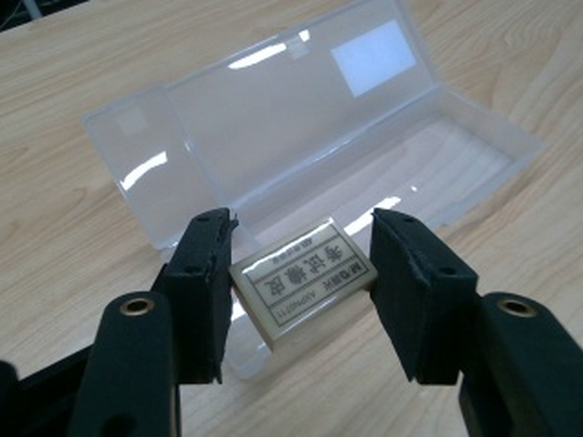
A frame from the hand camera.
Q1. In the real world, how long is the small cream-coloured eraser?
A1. 30 mm

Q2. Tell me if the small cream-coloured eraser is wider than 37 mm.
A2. no

